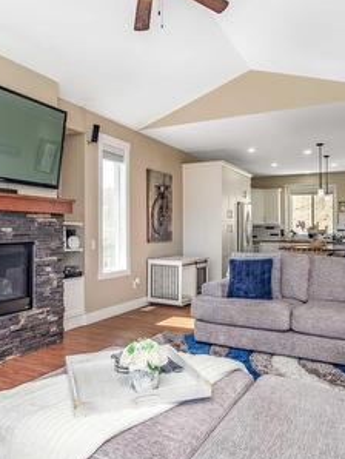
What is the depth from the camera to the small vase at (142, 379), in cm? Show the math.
Edges: (130, 380), (159, 380)
Actual size across the line of sight ≈ 12.4 cm
Size in the image = 159 - 130 = 29 px
Focal length ≈ 370 px
Depth = focal length * actual size / size in the image = 370 * 12.4 / 29 = 158.2 cm
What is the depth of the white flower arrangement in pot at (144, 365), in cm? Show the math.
Edges: (141, 338), (141, 393)
Actual size across the line of sight ≈ 23.1 cm
Size in the image = 393 - 338 = 55 px
Depth = focal length * actual size / size in the image = 370 * 23.1 / 55 = 155.4 cm
